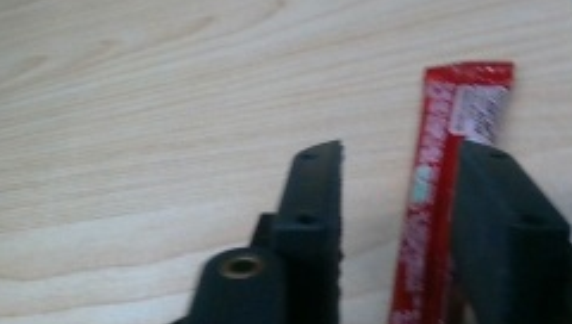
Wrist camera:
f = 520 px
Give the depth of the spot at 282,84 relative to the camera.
188 mm

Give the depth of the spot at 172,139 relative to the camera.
191 mm

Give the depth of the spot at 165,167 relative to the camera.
184 mm

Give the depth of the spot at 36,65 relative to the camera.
253 mm

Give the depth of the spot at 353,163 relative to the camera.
158 mm

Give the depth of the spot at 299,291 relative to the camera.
77 mm

